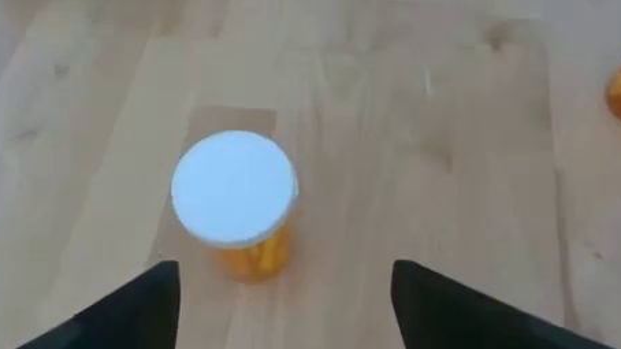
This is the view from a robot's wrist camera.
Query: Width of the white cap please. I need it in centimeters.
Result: 4.5 centimetres
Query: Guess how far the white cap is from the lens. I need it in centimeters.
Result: 15.9 centimetres
